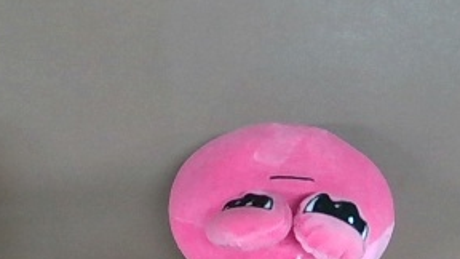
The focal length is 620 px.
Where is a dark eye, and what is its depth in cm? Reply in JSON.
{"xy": [321, 203], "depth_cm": 44.1}
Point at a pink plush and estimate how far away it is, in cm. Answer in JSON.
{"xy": [280, 211], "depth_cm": 42.7}
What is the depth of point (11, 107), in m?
0.597
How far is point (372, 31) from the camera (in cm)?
57.3
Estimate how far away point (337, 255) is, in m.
0.425
